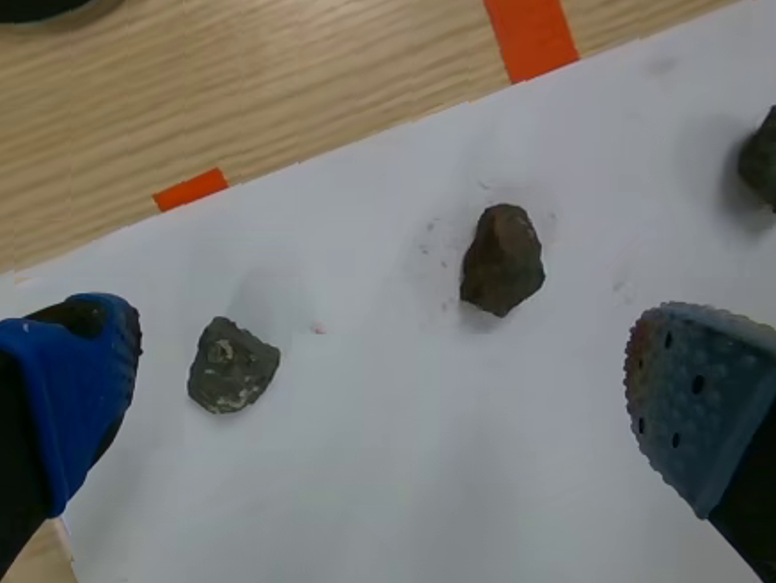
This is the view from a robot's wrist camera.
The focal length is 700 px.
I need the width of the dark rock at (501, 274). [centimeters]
2.1 centimetres or so.

